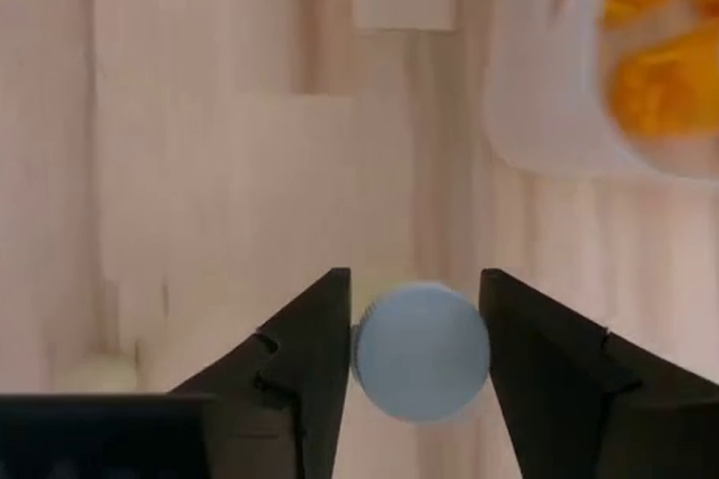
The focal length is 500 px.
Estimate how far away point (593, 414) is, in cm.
6.2
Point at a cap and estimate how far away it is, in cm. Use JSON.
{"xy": [420, 351], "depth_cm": 8.5}
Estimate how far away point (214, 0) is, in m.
0.184
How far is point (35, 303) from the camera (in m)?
0.170
